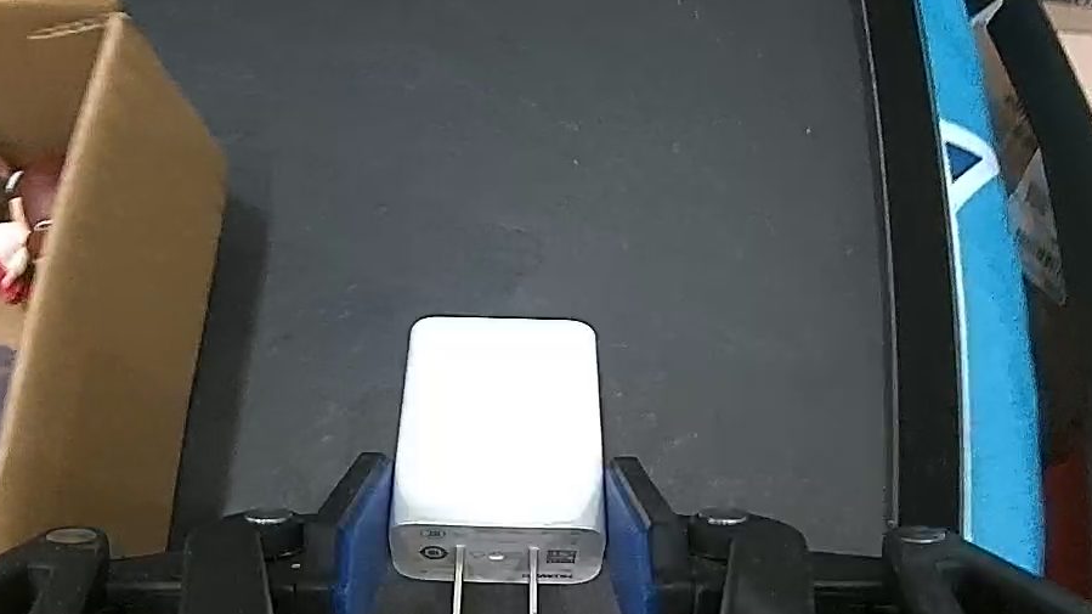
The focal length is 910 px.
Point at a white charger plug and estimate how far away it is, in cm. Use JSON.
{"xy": [497, 462], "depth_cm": 13.7}
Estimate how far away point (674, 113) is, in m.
0.283
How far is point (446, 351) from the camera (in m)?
0.150
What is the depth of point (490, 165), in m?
0.275
